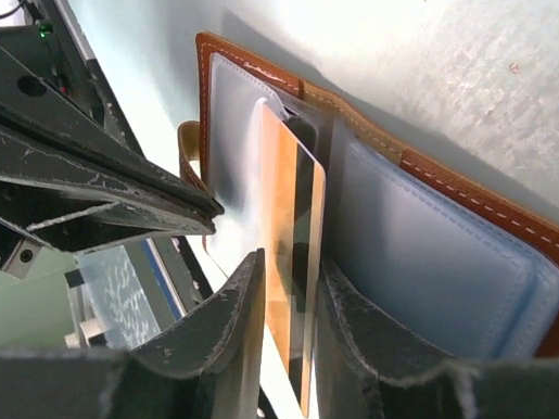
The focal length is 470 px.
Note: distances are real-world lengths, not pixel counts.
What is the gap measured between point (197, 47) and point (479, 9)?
0.393 ft

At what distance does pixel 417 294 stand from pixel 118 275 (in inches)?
16.62

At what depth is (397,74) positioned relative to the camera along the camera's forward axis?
11.0 cm

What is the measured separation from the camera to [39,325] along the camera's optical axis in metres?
1.726

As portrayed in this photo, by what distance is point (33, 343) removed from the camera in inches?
70.44

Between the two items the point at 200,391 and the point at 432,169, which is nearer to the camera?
the point at 200,391

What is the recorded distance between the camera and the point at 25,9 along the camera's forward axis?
0.448 m

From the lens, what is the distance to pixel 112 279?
0.526 metres

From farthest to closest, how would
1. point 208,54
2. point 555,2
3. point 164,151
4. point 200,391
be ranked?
point 164,151 > point 208,54 > point 555,2 > point 200,391

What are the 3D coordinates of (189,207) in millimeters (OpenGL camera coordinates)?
(-34, 1, -176)

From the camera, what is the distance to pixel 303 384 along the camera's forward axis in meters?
0.145

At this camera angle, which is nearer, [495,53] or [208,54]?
[495,53]

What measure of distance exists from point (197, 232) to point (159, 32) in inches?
4.33

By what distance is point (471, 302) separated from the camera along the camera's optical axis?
9.5 centimetres

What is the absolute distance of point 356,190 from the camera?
0.121m

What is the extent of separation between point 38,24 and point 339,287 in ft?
1.312

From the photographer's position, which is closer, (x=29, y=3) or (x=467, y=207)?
(x=467, y=207)

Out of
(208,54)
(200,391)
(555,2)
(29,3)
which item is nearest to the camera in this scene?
(200,391)

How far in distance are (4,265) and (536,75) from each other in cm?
20.6

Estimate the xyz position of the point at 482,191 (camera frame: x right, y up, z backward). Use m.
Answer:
(0.042, 0.004, -0.095)

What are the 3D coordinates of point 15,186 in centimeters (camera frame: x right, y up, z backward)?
(-10.5, 0.9, -18.7)

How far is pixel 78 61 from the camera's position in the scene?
0.373 metres

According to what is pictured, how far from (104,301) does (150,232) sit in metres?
0.477
